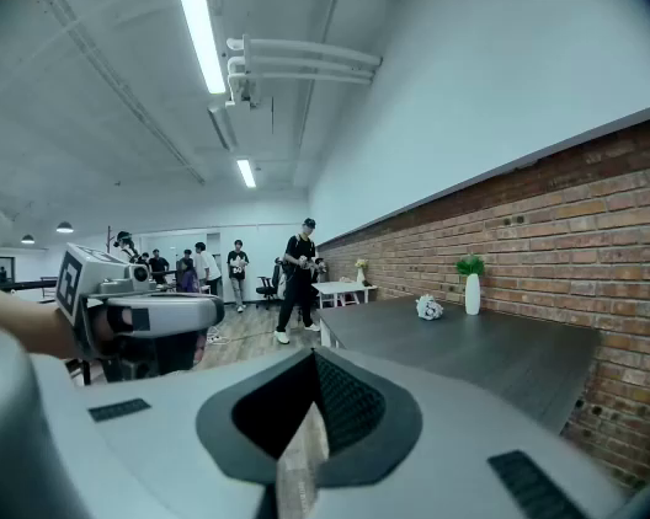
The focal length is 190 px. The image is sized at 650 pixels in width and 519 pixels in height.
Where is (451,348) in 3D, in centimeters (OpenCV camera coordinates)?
(44.5, 31.3, 55.2)

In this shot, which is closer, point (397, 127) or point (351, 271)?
point (397, 127)

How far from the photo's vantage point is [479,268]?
806mm

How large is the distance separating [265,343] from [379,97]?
10.241 feet

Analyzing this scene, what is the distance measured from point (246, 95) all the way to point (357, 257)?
2.449 meters

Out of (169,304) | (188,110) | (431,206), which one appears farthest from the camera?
(188,110)

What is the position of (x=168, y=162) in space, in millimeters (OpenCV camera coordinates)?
(-3522, -2188, 3112)

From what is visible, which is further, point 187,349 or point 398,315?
point 398,315

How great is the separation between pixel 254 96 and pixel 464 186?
7.450ft

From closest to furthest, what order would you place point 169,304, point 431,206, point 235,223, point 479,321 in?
point 169,304 → point 479,321 → point 431,206 → point 235,223

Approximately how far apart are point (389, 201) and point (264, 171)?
3.473 meters

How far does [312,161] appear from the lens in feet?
12.191

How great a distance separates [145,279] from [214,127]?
277.9cm

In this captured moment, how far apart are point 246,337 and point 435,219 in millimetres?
2781

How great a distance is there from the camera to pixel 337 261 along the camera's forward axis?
3.410 meters

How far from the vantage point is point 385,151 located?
145.6 cm

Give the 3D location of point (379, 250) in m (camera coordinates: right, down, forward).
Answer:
(0.594, -0.099, 1.976)

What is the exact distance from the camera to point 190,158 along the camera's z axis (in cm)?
312.0

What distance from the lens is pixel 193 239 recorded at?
429.2cm

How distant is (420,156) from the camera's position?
1.083m

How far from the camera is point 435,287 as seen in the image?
1.231 m

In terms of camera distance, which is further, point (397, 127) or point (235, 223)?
point (235, 223)

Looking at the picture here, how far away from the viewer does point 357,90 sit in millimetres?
1723
